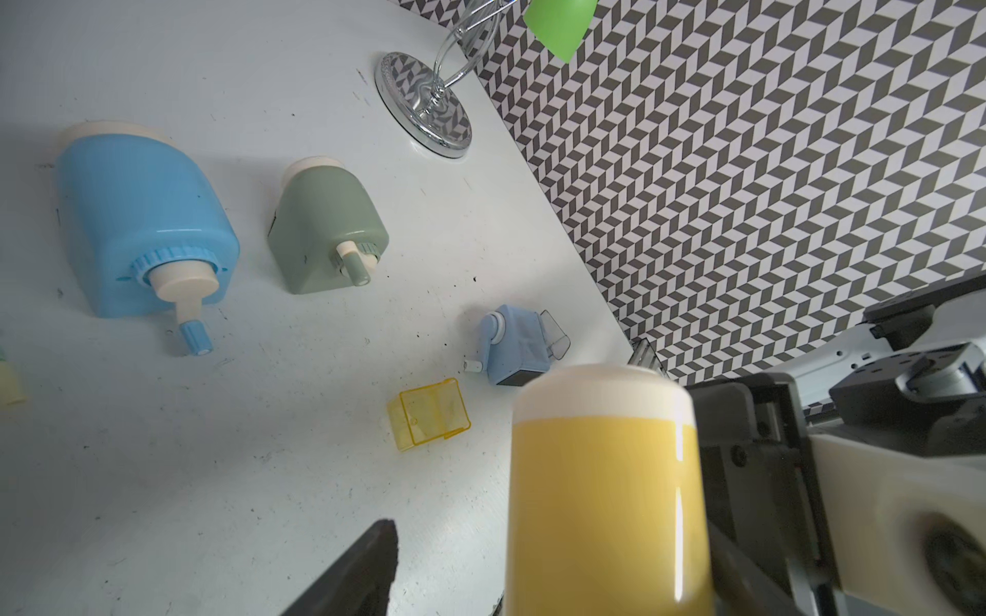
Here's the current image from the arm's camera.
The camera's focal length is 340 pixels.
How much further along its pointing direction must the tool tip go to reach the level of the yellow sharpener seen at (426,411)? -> 0.203 m
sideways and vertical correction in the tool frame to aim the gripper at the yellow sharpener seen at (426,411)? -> left by 0.092 m and down by 0.131 m
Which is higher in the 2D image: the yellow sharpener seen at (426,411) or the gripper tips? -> the yellow sharpener seen at (426,411)
